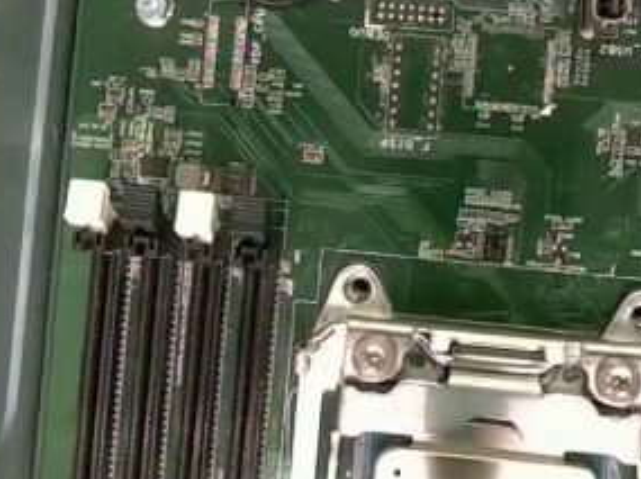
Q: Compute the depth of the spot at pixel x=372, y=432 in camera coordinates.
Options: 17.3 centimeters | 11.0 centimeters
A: 17.3 centimeters
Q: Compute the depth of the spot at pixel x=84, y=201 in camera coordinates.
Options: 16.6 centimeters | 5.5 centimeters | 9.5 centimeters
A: 16.6 centimeters
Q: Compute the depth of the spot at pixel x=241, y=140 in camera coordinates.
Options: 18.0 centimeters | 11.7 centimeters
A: 18.0 centimeters
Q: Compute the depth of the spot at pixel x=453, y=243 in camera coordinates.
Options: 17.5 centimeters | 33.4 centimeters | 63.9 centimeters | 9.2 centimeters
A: 17.5 centimeters
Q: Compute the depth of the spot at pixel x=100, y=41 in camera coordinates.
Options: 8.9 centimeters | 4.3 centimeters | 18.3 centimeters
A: 18.3 centimeters
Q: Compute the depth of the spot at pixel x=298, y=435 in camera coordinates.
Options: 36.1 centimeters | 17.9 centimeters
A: 17.9 centimeters
